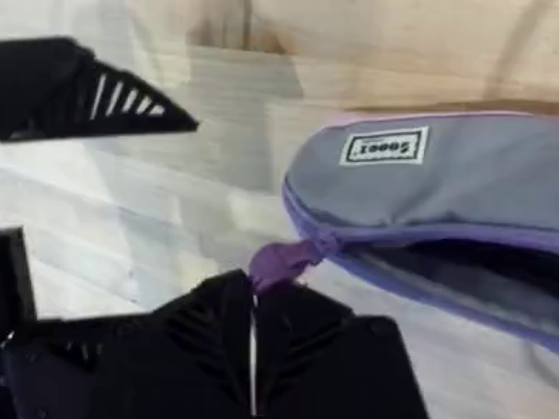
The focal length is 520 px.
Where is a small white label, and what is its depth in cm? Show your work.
Position in the image: (394, 147)
Edge pixels: (344, 147), (425, 145)
Size in pixels = sqrt((425 - 344)^2 + (147 - 145)^2) = 81 px
Physical size: about 3.8 cm
Distance from the camera = focal length * physical size / size in pixels = 520 * 3.8 / 81 = 24.4 cm
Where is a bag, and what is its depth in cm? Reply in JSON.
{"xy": [512, 215], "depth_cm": 19.2}
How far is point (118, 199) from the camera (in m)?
0.44
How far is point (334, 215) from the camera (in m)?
0.23
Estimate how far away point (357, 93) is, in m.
0.30
